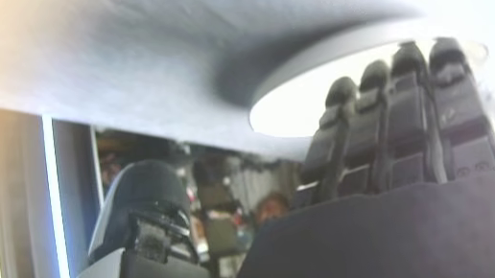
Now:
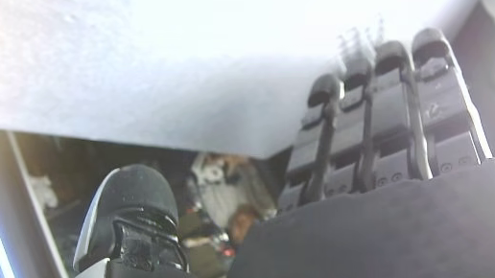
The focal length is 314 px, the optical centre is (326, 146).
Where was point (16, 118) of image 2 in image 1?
[120, 119]
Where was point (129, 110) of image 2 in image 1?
[228, 122]
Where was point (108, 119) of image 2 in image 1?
[205, 127]
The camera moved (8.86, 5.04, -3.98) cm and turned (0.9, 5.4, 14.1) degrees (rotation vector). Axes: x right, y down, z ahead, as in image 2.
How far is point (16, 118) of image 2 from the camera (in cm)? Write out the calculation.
Match in image 1: (120, 119)
Lens distortion: too large to triangulate
Estimated depth: about 27.3 cm
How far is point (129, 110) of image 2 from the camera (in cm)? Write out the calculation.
Match in image 1: (228, 122)
Lens distortion: small
Without the rotation = (228, 122) rotated by (-0.9, -5.4, -14.1) degrees = (192, 155)
Shift in x = 192 - 129 = 63 px
Pixels from centre = 192 - 326 = -134 px
Depth = (focal length * move right - pixels from centre * move ahead) / shift = (314 * 8.86 - (-134) * (-3.98)) / 63 = (2782.04 - 533.32) / 63 = 2248.72 / 63 = 35.7 cm
